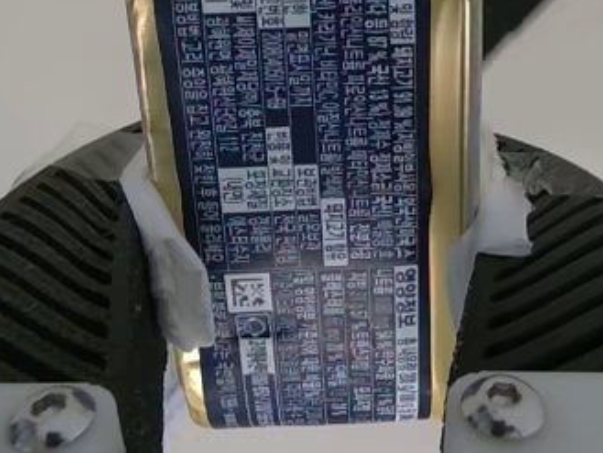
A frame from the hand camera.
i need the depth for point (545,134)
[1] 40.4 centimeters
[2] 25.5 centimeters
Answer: 2
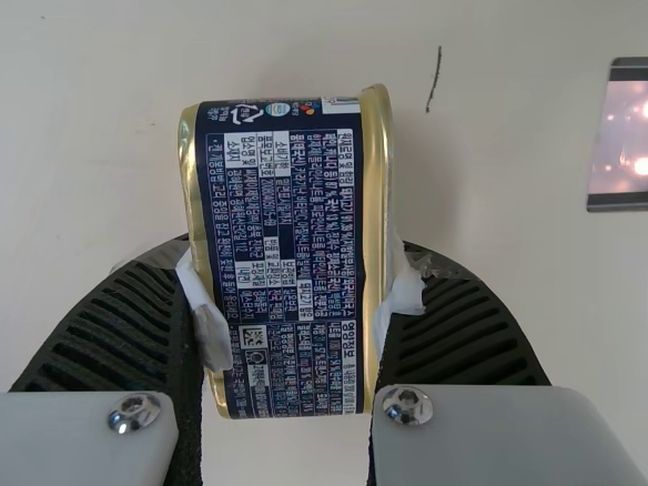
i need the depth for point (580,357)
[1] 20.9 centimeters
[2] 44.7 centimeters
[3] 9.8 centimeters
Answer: 1
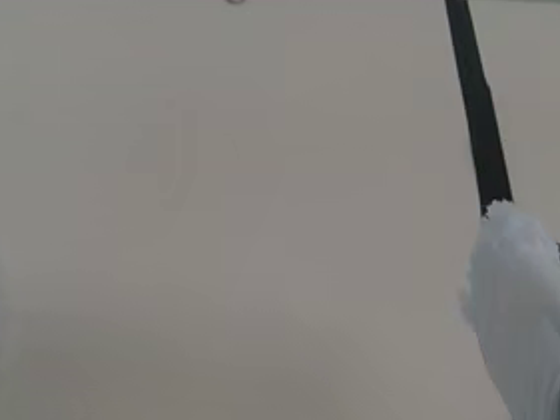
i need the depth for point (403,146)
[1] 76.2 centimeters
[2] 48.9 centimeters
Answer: 2
